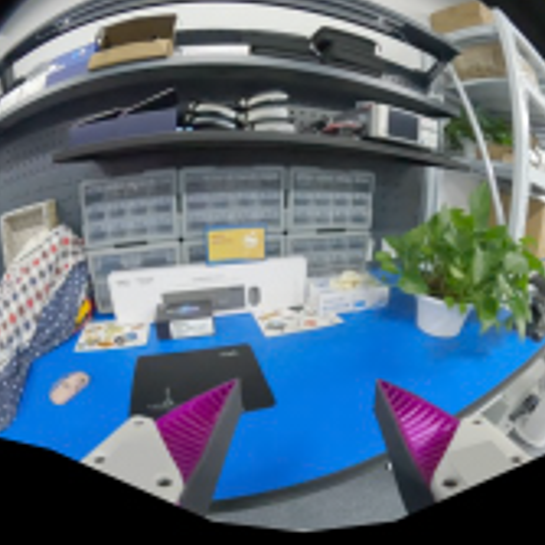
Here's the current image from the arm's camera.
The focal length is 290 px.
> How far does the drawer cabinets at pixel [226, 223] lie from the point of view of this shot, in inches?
About 29.9 in.
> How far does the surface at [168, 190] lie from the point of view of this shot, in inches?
About 27.1 in.
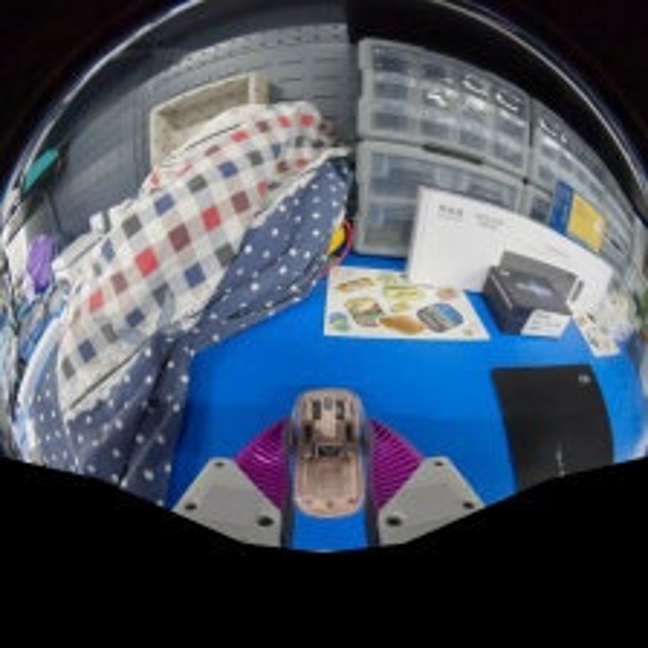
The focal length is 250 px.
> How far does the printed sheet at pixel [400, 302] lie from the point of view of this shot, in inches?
About 12.9 in.
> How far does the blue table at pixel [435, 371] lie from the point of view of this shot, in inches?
About 9.6 in.
